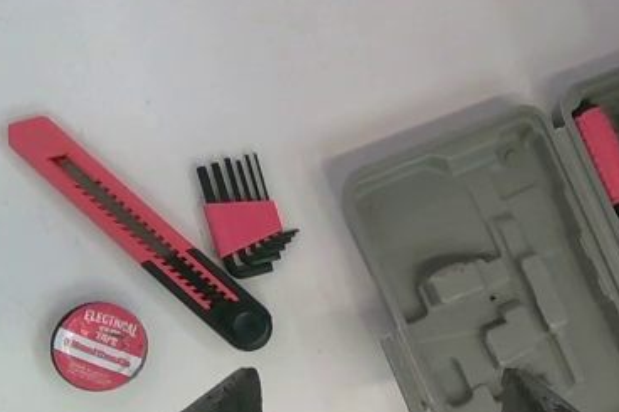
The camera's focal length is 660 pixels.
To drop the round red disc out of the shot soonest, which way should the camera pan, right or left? Right.
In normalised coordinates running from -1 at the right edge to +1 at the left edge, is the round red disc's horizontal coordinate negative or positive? Positive.
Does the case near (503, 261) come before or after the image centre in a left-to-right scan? After.
